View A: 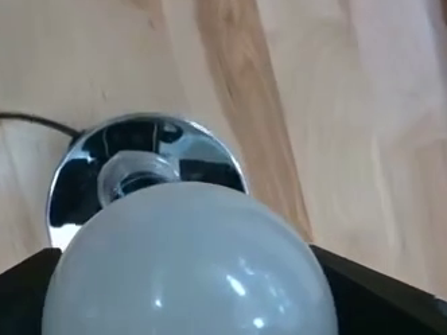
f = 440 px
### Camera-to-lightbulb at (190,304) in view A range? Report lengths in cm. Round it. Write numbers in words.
seven centimetres

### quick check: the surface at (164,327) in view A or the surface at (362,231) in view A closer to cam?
the surface at (164,327) in view A

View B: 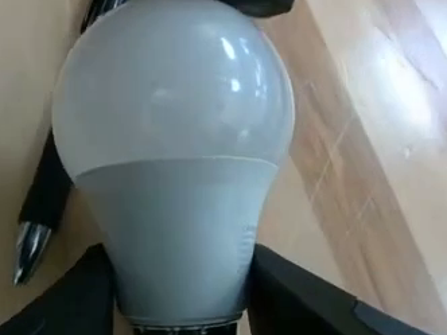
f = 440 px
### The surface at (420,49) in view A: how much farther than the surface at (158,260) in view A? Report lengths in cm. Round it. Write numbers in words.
seventeen centimetres

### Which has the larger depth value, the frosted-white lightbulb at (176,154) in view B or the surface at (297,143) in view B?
the surface at (297,143) in view B

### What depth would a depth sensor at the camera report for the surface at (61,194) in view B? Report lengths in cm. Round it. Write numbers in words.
eleven centimetres

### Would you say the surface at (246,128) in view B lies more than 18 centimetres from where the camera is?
no

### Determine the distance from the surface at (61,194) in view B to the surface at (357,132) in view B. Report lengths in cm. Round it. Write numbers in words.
nine centimetres

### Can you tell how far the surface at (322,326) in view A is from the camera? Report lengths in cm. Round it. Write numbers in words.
eight centimetres

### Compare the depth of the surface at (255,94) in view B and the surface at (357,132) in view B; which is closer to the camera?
the surface at (255,94) in view B

